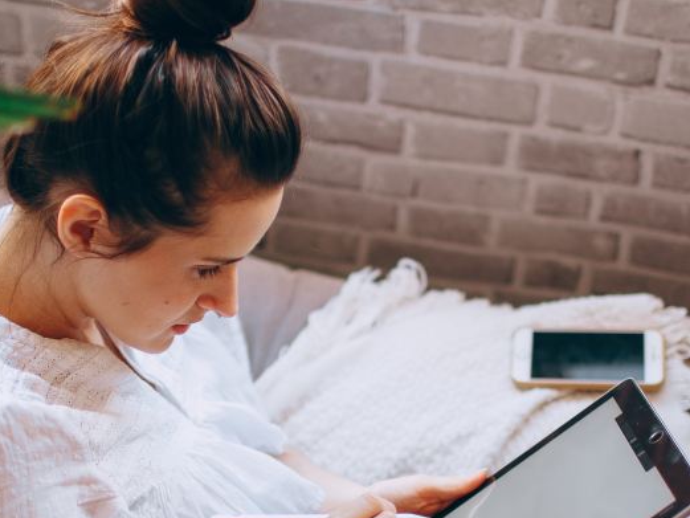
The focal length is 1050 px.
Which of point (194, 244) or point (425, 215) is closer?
point (194, 244)

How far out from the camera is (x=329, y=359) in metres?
1.39

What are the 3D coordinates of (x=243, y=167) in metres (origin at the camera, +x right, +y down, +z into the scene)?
(-0.08, -0.07, 0.89)

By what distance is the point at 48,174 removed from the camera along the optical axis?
3.00 feet

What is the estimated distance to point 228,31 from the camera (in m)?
0.95

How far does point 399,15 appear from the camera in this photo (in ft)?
5.47

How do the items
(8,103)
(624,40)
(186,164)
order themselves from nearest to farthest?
1. (8,103)
2. (186,164)
3. (624,40)

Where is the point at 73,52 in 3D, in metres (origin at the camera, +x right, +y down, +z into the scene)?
(-0.23, -0.17, 0.91)

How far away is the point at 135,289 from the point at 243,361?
0.44 meters

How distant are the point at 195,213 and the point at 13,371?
0.69 feet

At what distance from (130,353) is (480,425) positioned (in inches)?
17.4

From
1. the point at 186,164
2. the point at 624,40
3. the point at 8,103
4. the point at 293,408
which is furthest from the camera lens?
the point at 624,40

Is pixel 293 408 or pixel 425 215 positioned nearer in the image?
pixel 293 408

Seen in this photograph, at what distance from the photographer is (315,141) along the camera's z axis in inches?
71.1

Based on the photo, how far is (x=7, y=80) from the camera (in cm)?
174

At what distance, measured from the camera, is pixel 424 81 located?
1715 millimetres

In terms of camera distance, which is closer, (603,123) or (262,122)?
(262,122)

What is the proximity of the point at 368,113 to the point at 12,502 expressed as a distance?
42.8 inches

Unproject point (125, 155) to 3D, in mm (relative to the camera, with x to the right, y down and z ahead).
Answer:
(-178, -82, 870)

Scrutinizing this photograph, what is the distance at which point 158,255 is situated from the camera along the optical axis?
0.91 metres

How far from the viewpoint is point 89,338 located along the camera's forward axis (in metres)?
0.99

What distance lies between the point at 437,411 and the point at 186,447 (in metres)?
0.39

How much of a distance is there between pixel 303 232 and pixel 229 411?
0.75 metres
